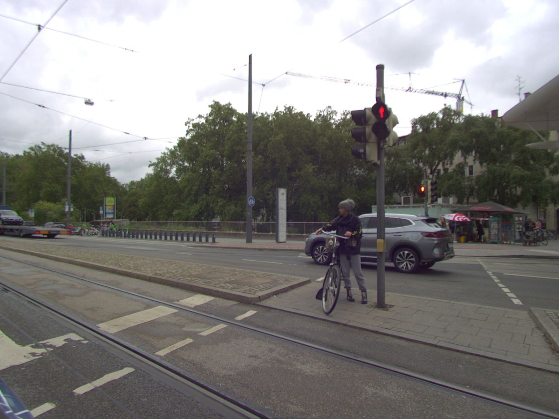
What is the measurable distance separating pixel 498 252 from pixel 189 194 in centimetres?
6049

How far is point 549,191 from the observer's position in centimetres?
3984

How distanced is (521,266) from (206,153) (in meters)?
54.3

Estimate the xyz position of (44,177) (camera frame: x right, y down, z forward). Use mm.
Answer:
(-52546, -7013, 76403)

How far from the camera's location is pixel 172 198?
2681 inches

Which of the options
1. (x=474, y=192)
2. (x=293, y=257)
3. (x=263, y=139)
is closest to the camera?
(x=293, y=257)

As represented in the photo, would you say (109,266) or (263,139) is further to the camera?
(263,139)

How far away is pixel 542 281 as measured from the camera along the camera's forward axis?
8274mm

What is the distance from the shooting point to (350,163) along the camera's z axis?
62319 mm

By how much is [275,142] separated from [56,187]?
52.8 m

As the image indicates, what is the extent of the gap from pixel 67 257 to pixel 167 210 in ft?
198

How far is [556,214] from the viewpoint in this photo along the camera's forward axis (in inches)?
1944

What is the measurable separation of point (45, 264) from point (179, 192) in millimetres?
65686

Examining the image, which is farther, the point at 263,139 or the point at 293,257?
the point at 263,139

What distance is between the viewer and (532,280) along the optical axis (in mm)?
8389

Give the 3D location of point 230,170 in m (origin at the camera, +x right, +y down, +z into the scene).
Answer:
(-8.40, -6.48, 58.61)

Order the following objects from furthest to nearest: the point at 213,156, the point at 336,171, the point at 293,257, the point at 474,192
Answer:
the point at 336,171 > the point at 213,156 > the point at 474,192 > the point at 293,257

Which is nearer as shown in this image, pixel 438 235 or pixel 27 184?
pixel 438 235

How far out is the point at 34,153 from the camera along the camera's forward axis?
75388 millimetres

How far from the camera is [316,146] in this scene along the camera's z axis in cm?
5692

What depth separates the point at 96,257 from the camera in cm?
1123

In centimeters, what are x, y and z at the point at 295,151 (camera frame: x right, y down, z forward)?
(241, -891, 5496)

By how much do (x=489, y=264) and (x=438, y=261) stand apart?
12.4 ft
